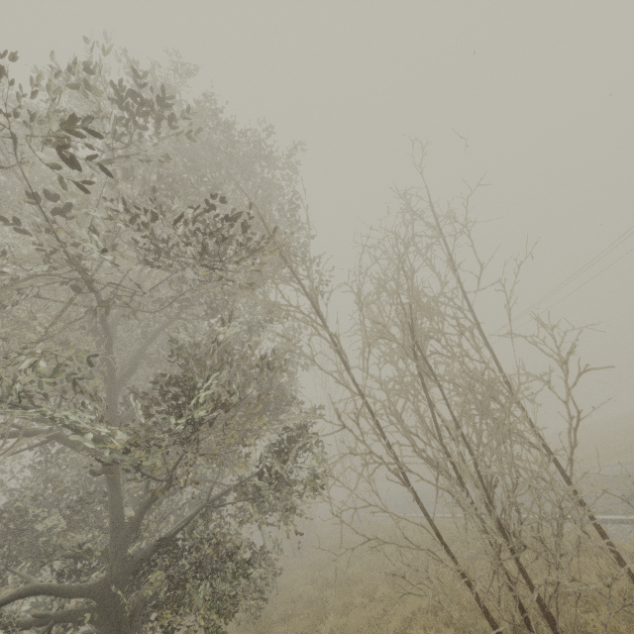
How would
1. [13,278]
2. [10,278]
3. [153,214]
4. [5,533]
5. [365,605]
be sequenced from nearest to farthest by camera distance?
1. [153,214]
2. [10,278]
3. [13,278]
4. [5,533]
5. [365,605]

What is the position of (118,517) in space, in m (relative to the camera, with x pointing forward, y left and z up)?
(7.89, 4.94, -4.99)

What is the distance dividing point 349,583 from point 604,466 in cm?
1379

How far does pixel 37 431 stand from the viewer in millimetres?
7492

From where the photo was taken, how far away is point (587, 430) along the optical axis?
99.0 feet

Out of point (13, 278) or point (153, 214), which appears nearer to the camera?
point (153, 214)

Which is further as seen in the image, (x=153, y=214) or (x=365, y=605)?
(x=365, y=605)

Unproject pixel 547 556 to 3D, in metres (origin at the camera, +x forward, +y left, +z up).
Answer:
(5.90, -4.29, -4.45)

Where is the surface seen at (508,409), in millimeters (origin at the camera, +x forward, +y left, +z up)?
(6422, -3883, -1876)

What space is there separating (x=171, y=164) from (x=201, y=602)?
1196 cm

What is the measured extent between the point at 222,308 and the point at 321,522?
34054 millimetres

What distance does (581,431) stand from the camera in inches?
1270

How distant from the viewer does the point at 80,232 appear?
4.33 m

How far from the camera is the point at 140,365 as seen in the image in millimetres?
10258

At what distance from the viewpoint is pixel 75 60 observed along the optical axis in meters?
4.44

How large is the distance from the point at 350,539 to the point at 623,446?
17.0 m

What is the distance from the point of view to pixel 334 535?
78.6 feet

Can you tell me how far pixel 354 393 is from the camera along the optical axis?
6.89 meters

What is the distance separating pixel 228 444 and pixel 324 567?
14.0 meters

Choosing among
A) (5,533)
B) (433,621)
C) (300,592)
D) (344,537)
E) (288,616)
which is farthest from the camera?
(344,537)

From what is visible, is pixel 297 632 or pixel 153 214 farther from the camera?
pixel 297 632
